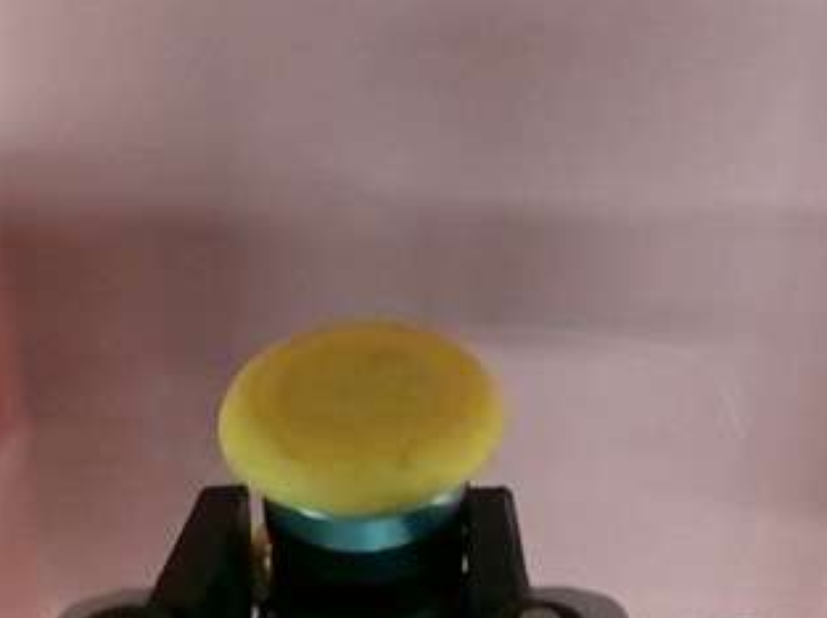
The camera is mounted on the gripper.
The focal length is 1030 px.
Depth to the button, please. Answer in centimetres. 13.5 centimetres
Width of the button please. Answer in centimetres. 4.0 centimetres
